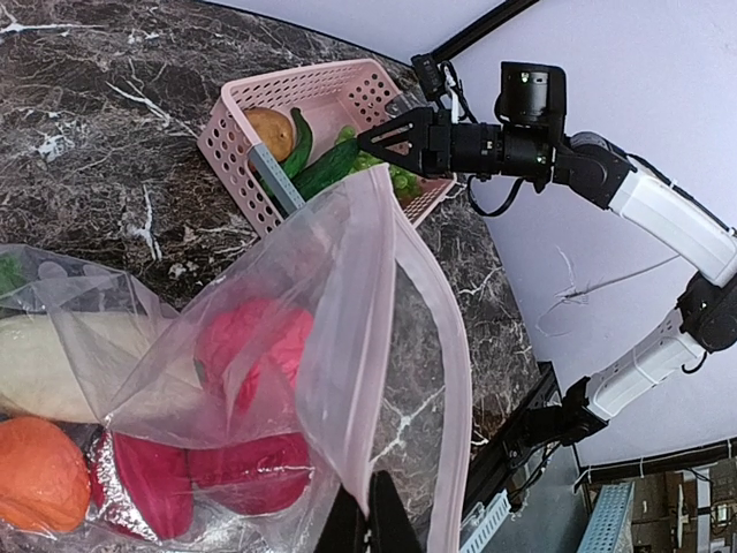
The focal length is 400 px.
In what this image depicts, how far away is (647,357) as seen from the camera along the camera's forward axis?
412 millimetres

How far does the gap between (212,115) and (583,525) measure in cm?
103.4

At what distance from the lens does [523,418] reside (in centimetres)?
59.4

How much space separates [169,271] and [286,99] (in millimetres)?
241

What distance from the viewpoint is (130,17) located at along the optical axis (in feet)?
1.087

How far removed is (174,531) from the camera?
0.185 metres

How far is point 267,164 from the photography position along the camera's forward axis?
0.978ft

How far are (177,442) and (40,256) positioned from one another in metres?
0.167

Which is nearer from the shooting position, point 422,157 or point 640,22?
point 422,157

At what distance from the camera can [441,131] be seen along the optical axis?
36.8 centimetres

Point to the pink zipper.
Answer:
(443,334)

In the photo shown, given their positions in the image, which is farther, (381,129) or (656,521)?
(656,521)

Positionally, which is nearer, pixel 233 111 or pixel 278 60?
pixel 233 111

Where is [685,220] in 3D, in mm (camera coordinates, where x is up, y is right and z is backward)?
(59, 338, -308)

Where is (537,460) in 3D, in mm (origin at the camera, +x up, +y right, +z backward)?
(-319, 313, -594)

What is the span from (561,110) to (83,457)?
0.473m

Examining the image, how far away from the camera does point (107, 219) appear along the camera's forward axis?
27.2 cm

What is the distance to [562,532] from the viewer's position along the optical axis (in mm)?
607
